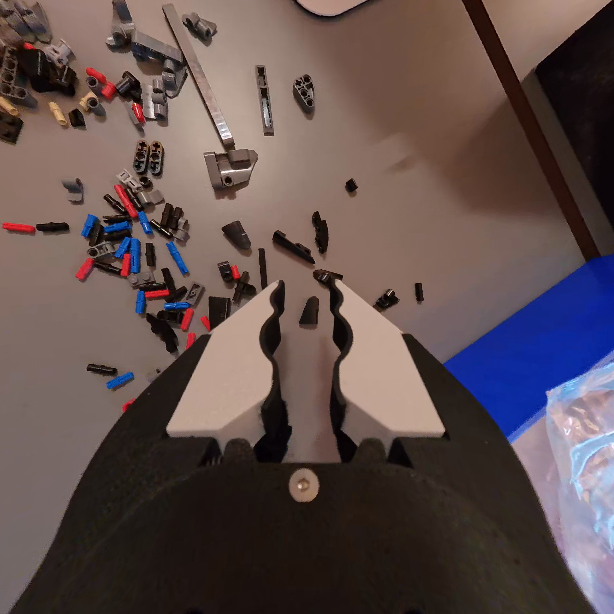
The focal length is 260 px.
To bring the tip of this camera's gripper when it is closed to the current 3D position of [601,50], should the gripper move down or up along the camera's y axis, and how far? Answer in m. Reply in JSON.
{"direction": "up", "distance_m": 0.193}

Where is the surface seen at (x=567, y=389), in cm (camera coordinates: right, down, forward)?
(12.5, 4.0, 12.3)

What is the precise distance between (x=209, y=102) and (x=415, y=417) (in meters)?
0.235

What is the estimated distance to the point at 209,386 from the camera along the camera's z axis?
7.3 cm

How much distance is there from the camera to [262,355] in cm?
8.3

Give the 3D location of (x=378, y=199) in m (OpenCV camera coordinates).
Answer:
(0.061, -0.092, 0.219)

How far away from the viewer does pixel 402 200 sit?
22.3cm

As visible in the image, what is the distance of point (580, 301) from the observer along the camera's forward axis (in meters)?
0.195

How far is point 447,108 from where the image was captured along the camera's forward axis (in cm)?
23.1

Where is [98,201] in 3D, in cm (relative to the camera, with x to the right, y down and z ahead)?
(-14.5, -7.3, 17.9)

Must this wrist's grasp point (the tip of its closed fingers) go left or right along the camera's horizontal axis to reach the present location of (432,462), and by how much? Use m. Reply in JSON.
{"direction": "right", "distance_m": 0.027}

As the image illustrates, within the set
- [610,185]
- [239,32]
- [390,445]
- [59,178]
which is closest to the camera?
[390,445]

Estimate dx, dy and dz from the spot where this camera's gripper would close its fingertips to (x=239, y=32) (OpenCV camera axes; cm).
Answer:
(-5.2, -19.6, 4.5)

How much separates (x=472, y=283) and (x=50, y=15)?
0.374m

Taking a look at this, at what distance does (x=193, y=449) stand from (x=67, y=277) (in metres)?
0.187

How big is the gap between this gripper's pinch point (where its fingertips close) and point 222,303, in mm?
72

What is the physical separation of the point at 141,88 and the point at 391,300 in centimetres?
24.3

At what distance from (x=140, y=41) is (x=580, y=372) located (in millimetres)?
328

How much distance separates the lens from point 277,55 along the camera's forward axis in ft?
0.666

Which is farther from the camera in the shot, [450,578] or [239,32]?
[239,32]

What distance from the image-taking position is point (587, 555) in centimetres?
13.3

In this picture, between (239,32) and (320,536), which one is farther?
(239,32)

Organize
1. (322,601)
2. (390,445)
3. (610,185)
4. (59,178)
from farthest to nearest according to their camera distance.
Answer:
(610,185) → (59,178) → (390,445) → (322,601)

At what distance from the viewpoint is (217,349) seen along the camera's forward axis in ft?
0.282

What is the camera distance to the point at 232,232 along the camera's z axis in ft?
0.621

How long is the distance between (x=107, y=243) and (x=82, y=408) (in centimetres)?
11.4

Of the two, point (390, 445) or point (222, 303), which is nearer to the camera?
point (390, 445)
